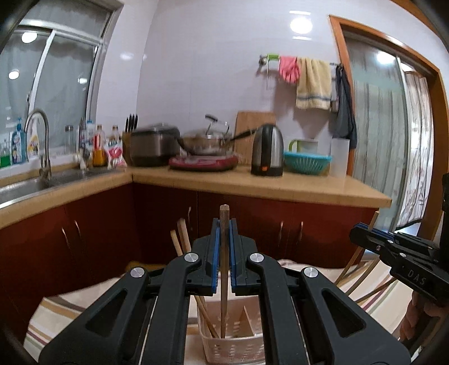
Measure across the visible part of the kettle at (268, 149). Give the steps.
True size ~ 13.5 cm
Opposite edges: (252, 149), (283, 150)
Apparent size = sqrt((283 - 252)**2 + (150 - 149)**2) = 31 px
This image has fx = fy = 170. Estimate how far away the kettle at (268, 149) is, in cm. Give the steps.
Distance = focal length * true size / apparent size = 170 * 13.5 / 31 = 74.0 cm
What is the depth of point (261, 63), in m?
0.963
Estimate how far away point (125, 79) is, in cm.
112.1
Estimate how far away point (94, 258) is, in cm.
50.1
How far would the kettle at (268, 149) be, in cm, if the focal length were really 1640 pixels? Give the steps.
Distance = focal length * true size / apparent size = 1640 * 13.5 / 31 = 714.2 cm
